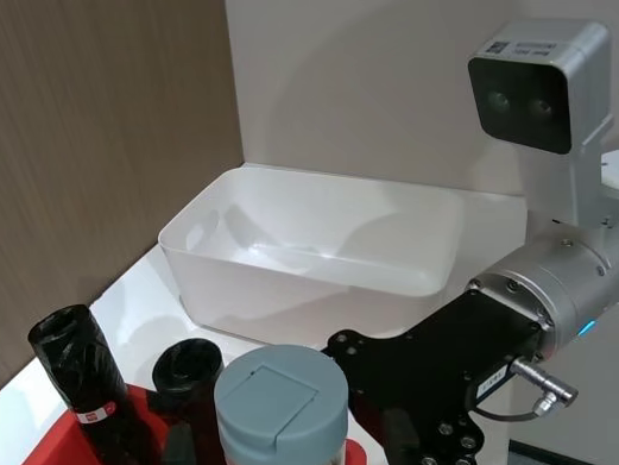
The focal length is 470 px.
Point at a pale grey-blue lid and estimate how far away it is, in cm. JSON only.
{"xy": [282, 395], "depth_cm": 16.9}
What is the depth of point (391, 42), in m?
0.656
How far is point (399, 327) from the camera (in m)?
0.414
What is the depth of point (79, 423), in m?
0.361
